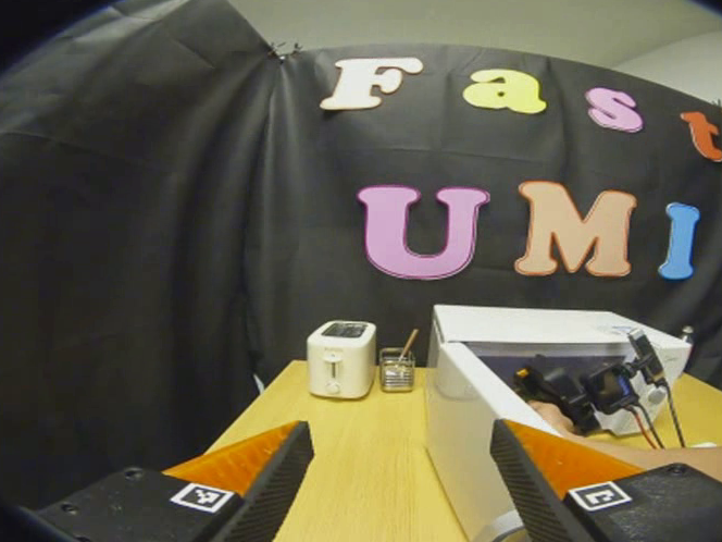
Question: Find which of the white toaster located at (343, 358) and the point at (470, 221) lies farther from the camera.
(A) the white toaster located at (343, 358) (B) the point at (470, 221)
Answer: B

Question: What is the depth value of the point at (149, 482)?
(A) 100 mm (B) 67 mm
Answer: B

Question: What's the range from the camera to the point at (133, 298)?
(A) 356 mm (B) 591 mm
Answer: B

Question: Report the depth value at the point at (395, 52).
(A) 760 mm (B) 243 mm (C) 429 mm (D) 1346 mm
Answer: A

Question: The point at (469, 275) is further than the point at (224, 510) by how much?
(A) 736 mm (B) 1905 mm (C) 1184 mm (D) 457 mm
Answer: A

